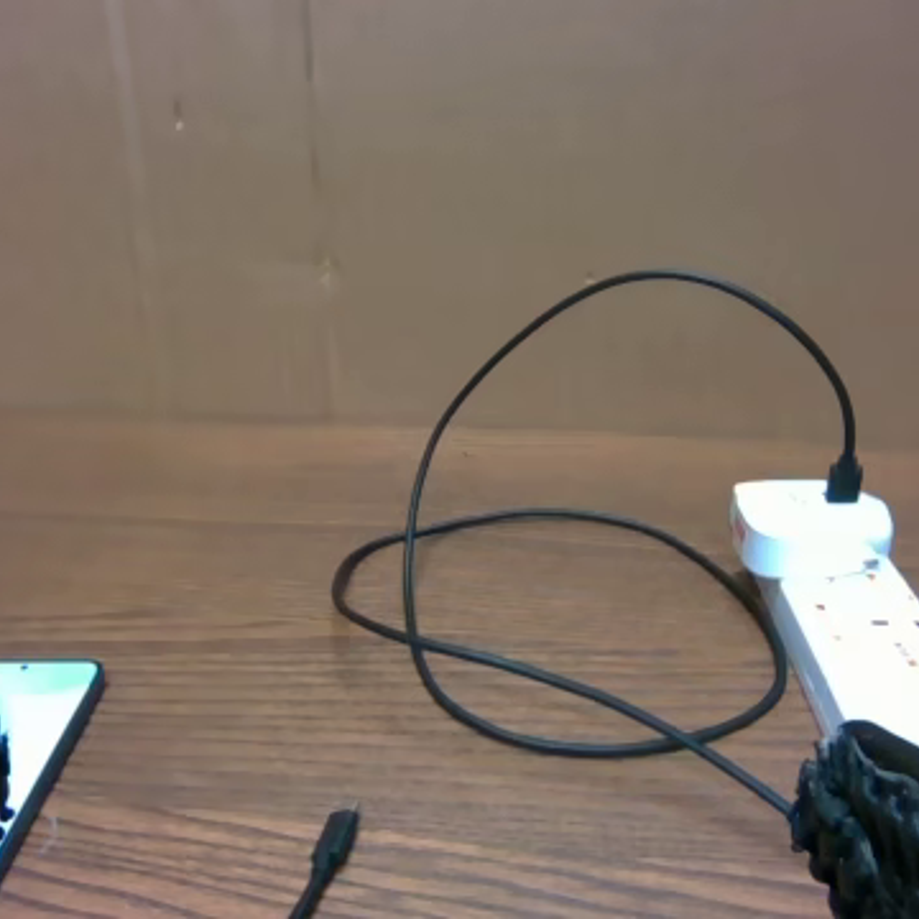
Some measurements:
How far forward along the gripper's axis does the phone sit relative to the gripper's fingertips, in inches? 8.4 inches
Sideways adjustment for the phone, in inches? 6.7 inches left
